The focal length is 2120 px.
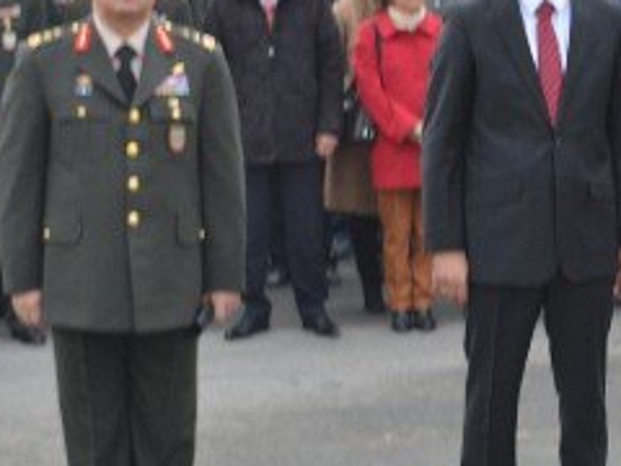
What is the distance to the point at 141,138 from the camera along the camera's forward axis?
20.3 feet

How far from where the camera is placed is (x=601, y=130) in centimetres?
646

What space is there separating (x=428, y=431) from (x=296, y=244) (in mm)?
2678

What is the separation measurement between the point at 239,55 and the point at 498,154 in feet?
15.9

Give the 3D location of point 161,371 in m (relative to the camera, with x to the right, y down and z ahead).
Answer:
(-0.44, 0.41, 6.32)

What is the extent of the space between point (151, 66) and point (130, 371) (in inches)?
35.9

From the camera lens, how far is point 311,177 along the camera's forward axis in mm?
11179

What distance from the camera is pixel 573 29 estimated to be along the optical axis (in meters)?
6.38

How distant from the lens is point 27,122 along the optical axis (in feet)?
20.3

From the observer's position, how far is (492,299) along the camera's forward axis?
6.48m

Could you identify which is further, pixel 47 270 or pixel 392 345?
pixel 392 345

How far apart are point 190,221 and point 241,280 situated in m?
0.26

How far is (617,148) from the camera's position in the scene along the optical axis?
21.3 feet

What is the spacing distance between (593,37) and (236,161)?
1144 mm

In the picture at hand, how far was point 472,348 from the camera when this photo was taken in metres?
6.59

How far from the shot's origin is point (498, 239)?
637 cm

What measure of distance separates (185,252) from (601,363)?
1.36 m

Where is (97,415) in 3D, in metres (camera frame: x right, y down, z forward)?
(-0.63, 0.54, 6.32)

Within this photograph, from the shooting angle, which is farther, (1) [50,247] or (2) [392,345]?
(2) [392,345]

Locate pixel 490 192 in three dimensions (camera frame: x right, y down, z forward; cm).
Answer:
(54, -12, 638)

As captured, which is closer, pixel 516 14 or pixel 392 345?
pixel 516 14
